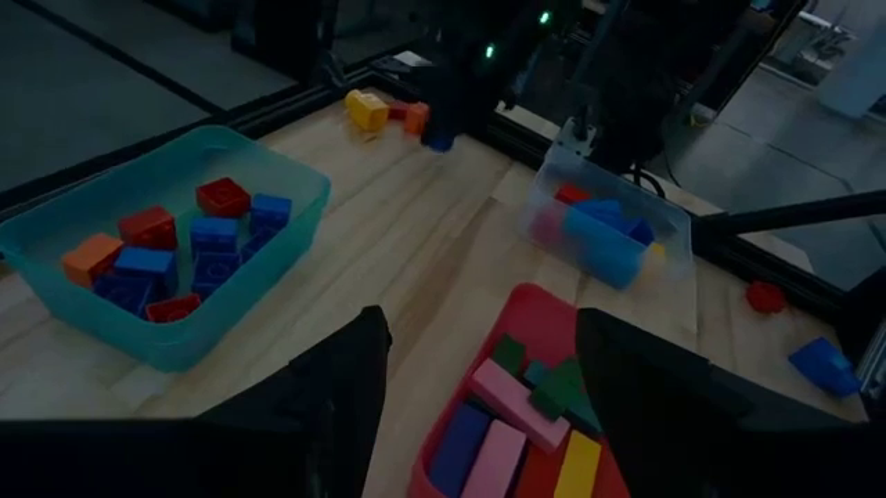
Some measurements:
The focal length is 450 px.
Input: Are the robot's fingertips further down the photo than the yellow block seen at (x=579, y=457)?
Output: No
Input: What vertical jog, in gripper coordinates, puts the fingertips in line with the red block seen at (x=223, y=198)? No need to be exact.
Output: Down: 3 cm
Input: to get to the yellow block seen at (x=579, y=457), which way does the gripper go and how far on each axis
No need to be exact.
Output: Right: 8 cm / down: 19 cm / forward: 15 cm
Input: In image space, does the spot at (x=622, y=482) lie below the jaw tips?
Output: Yes
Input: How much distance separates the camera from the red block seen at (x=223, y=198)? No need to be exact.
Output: 38 cm
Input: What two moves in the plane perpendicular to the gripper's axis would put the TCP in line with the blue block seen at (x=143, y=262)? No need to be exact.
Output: Left: 22 cm / down: 5 cm
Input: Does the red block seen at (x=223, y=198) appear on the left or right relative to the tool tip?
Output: Left
